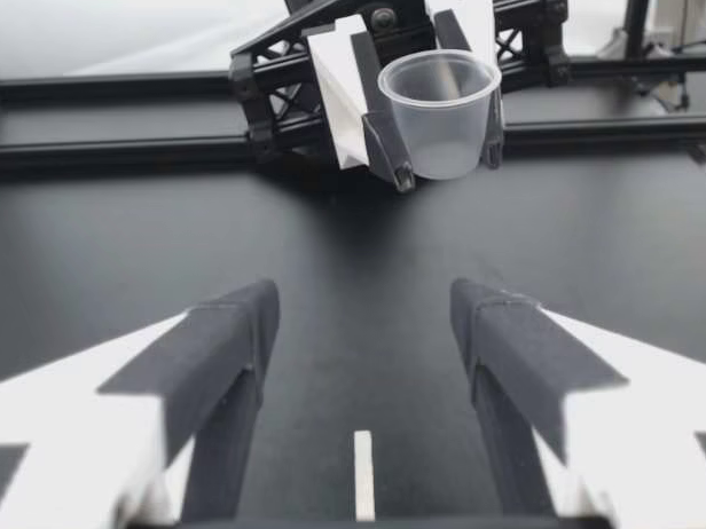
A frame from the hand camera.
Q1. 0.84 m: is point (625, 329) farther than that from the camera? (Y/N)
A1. N

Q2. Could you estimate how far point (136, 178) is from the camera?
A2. Maybe 0.647 m.

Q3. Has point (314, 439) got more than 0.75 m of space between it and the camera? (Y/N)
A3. N

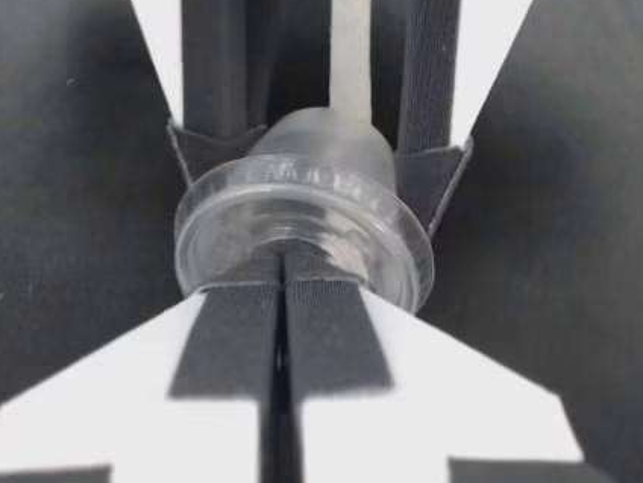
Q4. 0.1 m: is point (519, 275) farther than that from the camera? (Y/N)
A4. Y

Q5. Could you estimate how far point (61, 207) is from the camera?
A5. Maybe 0.193 m.

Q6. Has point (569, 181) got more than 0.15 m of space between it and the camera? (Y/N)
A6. Y

